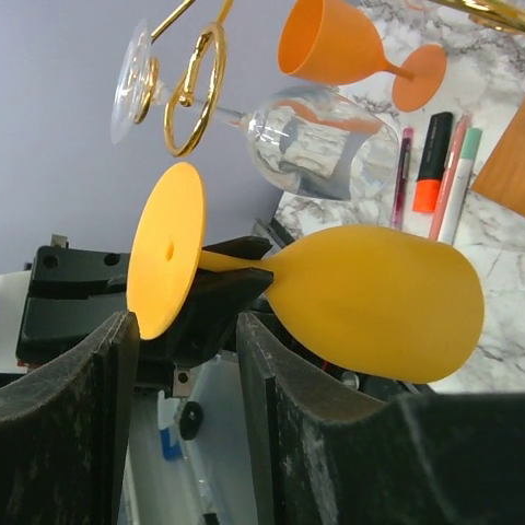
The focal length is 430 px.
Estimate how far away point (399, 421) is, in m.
0.031
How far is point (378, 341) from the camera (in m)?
0.207
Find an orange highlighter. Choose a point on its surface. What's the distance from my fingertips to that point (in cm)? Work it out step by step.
Where the fingertips would meet: pixel (185, 321), depth: about 14.9 cm
Orange highlighter: pixel (435, 148), depth: about 44.4 cm
Ahead = object depth - fingertip depth = 44.4 - 14.9 = 29.5 cm
Right of the fingertips: about 25.0 cm
Down from the fingertips: about -14.2 cm
Straight-line distance = sqrt(ahead^2 + right^2 + down^2) = sqrt(29.5^2 + 25.0^2 + (-14.2)^2) = 41.2 cm
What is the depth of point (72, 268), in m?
0.223
